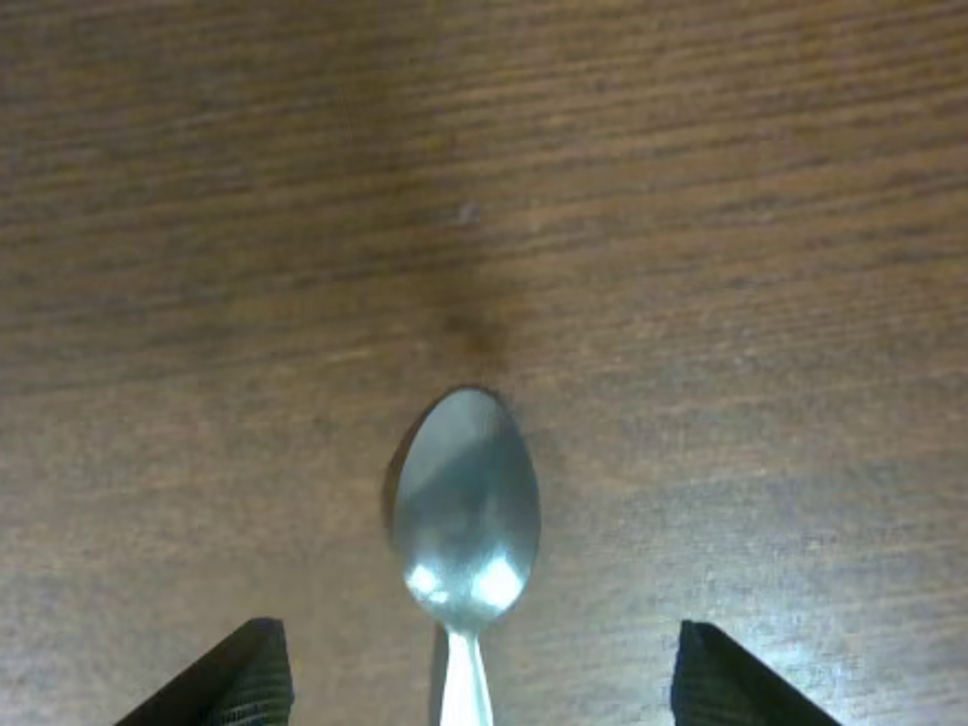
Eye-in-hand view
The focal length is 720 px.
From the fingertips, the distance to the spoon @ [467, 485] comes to 0.045 metres.
